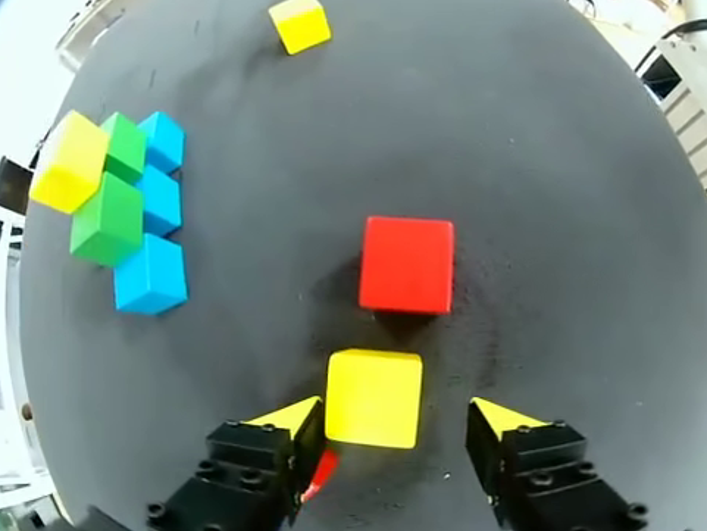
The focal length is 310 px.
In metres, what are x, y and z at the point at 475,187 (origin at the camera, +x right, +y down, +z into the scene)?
(0.055, -0.037, 0.131)

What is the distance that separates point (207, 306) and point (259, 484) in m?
0.103

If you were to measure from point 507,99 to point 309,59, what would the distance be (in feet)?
0.409

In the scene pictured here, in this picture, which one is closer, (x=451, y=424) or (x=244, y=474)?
(x=244, y=474)

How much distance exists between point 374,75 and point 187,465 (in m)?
0.245

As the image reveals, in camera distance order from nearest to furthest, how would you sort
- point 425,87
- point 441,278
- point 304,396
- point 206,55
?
point 441,278, point 304,396, point 425,87, point 206,55

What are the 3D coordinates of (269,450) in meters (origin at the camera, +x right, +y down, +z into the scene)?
(-0.023, 0.047, 0.068)

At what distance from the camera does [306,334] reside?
0.131m

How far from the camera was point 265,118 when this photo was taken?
162 millimetres

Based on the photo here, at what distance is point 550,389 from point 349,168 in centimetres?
13.8

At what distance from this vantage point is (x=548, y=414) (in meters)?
0.104

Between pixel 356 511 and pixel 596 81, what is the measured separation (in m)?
0.290

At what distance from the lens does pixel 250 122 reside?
16.3 cm

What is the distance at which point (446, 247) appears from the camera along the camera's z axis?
0.098 meters

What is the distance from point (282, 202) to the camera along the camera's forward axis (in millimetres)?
147

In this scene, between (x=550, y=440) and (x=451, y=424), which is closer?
(x=550, y=440)

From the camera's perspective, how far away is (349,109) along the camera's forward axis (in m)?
0.152

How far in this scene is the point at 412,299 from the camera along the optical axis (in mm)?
97

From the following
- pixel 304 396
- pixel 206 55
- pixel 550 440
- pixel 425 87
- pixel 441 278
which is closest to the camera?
pixel 550 440

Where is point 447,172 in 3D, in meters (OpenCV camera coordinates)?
(0.043, -0.044, 0.135)

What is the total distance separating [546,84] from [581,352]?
0.506 feet

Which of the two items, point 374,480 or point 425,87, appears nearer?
point 374,480

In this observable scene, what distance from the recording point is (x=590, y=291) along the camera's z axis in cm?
11.1
